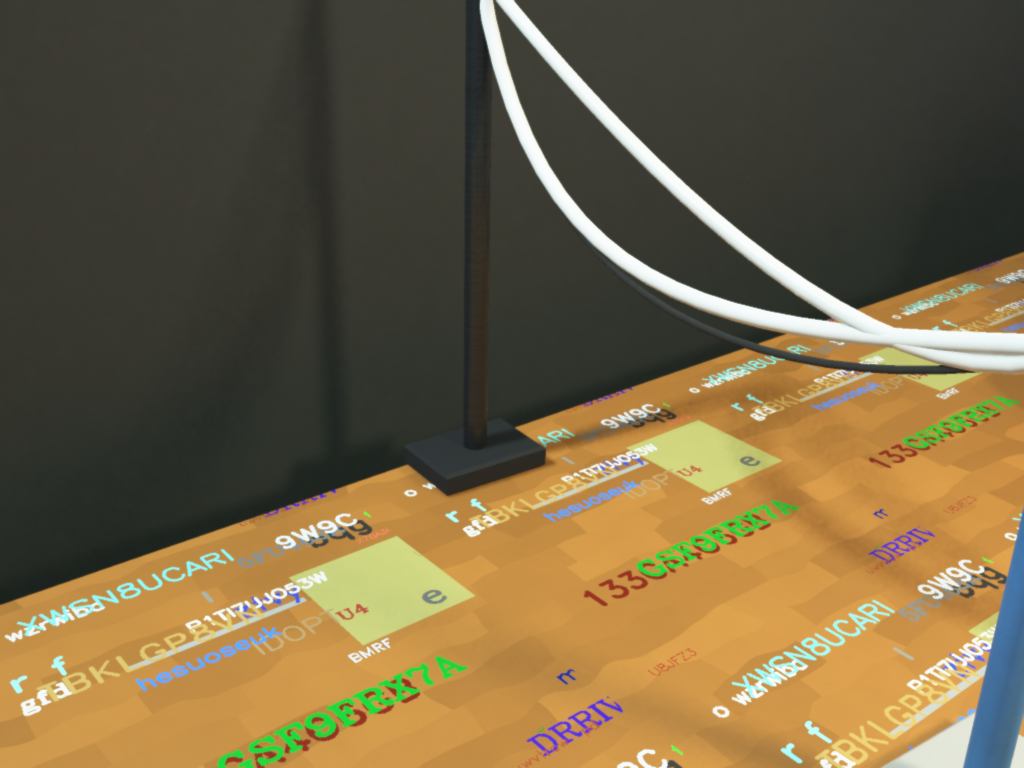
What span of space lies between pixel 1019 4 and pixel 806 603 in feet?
2.908

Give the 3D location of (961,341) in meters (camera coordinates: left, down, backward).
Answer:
(-0.164, -0.015, -0.431)

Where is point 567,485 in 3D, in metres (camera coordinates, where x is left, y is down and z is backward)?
(-0.035, 0.063, -0.739)

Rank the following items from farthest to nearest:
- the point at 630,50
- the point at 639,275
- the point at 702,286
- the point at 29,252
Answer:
the point at 702,286
the point at 630,50
the point at 29,252
the point at 639,275

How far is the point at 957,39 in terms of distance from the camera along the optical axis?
3.913 ft

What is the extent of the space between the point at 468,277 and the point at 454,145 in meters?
0.175

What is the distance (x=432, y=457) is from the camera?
2.416 feet

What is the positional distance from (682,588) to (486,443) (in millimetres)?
172

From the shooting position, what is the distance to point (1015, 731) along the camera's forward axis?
0.453 meters

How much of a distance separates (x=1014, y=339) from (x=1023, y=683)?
132mm

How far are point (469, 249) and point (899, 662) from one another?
12.77 inches

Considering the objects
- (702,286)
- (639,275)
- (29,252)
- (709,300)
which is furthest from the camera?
(702,286)

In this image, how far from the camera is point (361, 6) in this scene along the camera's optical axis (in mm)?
755

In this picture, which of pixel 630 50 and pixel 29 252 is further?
pixel 630 50

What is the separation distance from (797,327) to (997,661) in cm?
15.1

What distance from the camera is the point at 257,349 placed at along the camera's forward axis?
79.3cm

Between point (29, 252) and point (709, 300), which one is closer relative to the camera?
point (709, 300)

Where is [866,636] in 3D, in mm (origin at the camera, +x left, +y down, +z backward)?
(-181, 129, -603)

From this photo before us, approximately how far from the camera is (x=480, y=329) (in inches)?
28.07

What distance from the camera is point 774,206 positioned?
3.595 feet

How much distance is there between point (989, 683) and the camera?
17.69 inches

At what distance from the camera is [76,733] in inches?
20.70
